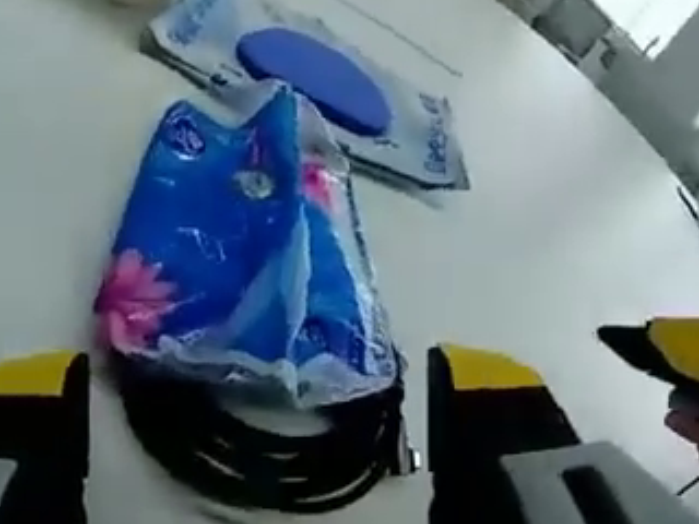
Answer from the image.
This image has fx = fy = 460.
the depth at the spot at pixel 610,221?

0.515 m

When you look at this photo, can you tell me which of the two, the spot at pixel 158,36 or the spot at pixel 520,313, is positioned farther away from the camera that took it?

the spot at pixel 520,313

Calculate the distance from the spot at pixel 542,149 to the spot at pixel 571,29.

2.704 m

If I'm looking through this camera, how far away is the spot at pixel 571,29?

2.493 m

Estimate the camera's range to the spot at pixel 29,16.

0.181 m

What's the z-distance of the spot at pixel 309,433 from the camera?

0.172 m

